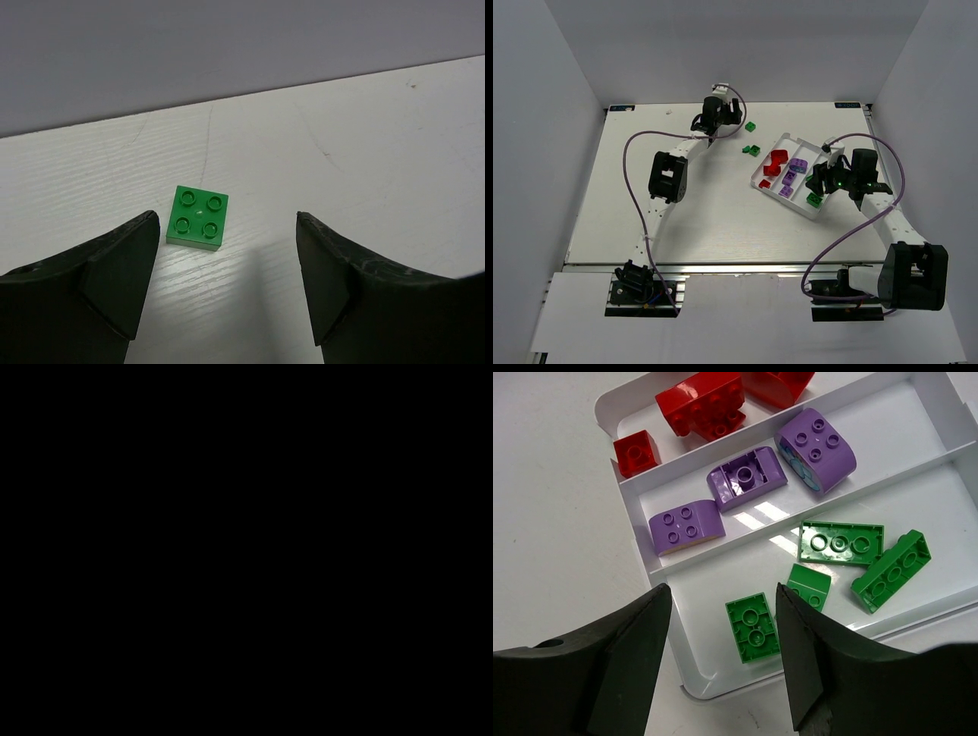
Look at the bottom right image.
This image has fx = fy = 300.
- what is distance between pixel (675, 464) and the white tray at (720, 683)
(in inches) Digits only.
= 7.3
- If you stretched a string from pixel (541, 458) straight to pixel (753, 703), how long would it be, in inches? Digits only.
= 12.3
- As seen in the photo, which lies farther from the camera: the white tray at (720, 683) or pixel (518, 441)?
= pixel (518, 441)
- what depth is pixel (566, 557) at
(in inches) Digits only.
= 11.2
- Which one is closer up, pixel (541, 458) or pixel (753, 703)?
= pixel (753, 703)
